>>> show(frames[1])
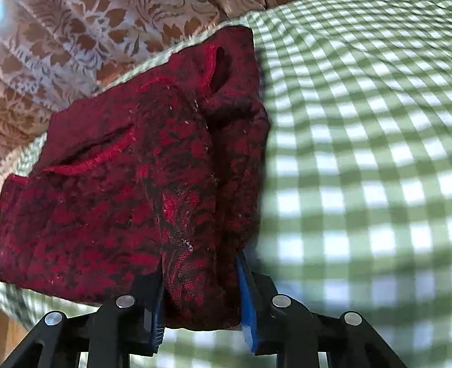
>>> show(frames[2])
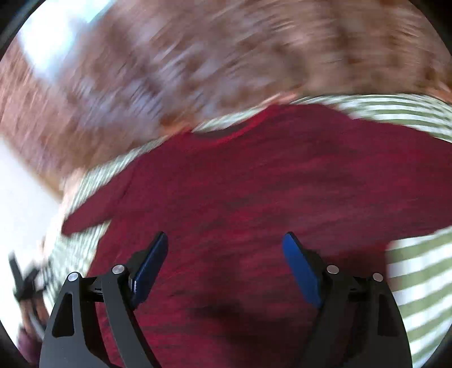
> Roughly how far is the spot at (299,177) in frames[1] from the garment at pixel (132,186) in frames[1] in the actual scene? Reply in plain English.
Roughly 139 millimetres in a straight line.
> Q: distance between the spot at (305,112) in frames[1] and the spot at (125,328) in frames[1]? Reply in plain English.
About 201 millimetres, straight-line.
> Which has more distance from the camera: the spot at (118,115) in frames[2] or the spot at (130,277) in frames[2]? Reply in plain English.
The spot at (118,115) in frames[2] sits farther back.
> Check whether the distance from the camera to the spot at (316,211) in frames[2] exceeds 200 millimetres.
no
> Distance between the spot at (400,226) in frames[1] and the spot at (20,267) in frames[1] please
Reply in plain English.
Roughly 337 millimetres.
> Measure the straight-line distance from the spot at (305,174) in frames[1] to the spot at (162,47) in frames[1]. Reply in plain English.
Looks like 516 millimetres.
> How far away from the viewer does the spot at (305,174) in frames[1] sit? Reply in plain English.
160 millimetres.
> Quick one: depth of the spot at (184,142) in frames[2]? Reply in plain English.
314 millimetres, roughly.
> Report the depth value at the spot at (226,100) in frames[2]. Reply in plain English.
374 millimetres from the camera.
